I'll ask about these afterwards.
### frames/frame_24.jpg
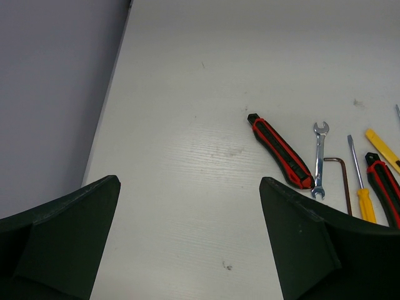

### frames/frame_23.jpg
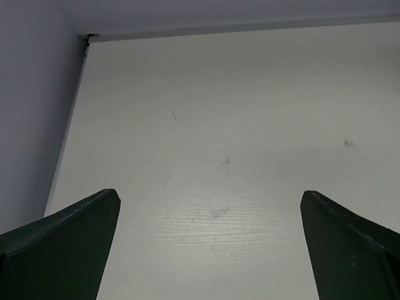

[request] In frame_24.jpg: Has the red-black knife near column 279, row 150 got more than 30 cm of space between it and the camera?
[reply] Yep
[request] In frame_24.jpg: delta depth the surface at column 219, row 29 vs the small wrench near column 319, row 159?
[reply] Around 11.1 cm deeper.
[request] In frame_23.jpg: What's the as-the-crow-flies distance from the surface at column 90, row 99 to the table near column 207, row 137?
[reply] Approximately 24.5 cm.
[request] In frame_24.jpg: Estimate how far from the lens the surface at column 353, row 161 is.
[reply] 39.7 cm from the camera.
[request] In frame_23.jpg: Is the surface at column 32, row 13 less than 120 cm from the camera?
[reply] Yep
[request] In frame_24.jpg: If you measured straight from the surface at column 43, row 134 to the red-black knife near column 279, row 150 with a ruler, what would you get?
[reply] It comes to 39.2 cm.
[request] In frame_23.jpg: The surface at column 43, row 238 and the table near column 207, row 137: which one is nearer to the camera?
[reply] That would be the surface at column 43, row 238.
